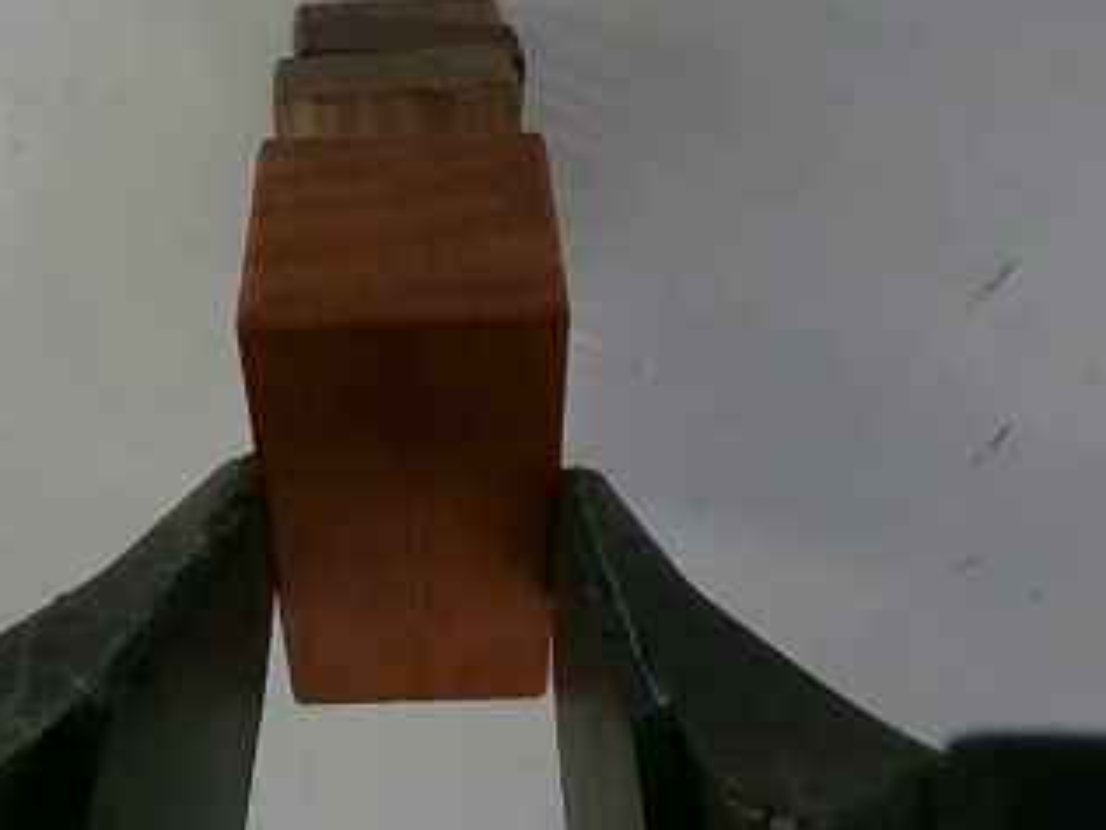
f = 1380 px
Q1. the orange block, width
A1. 2.9 cm

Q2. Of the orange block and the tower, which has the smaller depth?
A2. the orange block

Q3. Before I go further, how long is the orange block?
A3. 6.3 cm

